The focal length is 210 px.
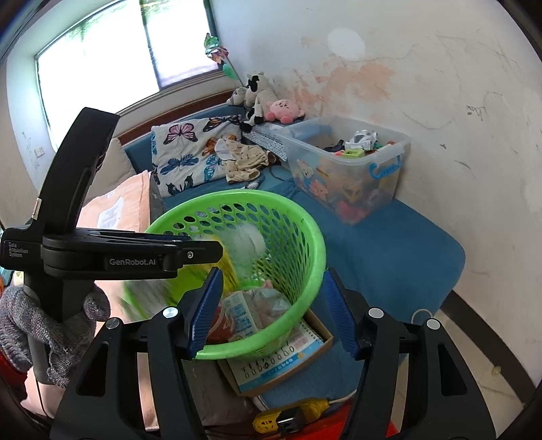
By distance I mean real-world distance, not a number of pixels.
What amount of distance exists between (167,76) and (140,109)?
1.398ft

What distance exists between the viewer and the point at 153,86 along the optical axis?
1.511 meters

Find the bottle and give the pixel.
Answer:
[244,244]

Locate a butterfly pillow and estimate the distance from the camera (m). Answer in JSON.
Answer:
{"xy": [183, 152], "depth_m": 1.139}

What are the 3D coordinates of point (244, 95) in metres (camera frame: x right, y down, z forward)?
(-0.189, -0.823, 1.224)

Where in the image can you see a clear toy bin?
(356, 169)

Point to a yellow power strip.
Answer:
(267, 422)

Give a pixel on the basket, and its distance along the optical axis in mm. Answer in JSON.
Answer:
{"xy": [305, 247], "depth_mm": 280}

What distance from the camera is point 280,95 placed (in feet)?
3.824

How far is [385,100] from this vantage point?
0.570m

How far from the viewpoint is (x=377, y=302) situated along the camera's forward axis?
1.436 feet

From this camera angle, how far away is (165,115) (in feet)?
4.428

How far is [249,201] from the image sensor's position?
34.4 centimetres

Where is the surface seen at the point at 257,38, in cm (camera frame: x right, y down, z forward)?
(-10.1, -118.9, 100.0)

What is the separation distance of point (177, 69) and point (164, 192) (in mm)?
1428

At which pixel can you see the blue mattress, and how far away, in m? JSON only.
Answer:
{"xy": [407, 257], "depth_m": 0.511}

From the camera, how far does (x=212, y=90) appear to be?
1.729 metres

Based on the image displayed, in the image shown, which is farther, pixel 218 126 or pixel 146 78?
pixel 146 78

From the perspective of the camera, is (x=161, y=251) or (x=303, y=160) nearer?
(x=161, y=251)

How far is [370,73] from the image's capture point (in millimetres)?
555

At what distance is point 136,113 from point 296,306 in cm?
215.3

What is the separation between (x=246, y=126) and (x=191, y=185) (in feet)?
1.673

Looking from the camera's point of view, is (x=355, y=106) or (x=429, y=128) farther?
(x=355, y=106)
